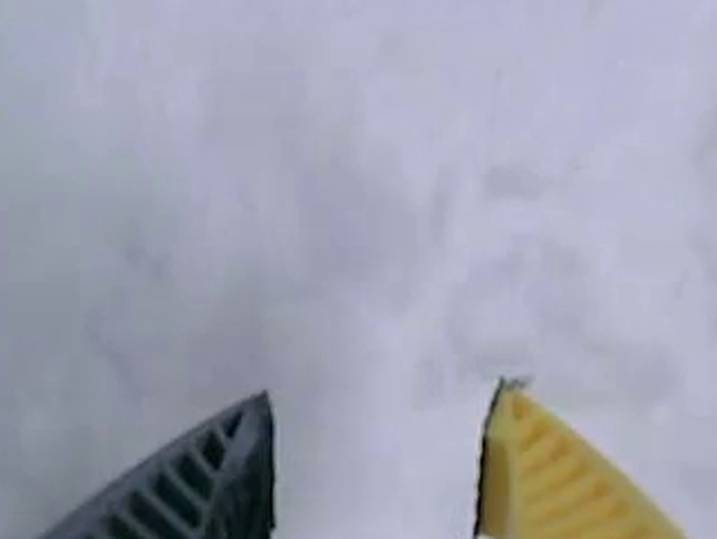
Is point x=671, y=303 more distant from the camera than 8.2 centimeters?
yep
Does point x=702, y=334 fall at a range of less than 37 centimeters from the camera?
yep
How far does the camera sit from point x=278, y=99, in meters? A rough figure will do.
I'd estimate 0.17 meters.
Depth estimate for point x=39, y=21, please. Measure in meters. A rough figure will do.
That's 0.17 meters.
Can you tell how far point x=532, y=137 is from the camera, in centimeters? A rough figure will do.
I'd estimate 17 centimeters.
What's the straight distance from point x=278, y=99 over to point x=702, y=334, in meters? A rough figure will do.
Estimated: 0.08 meters.
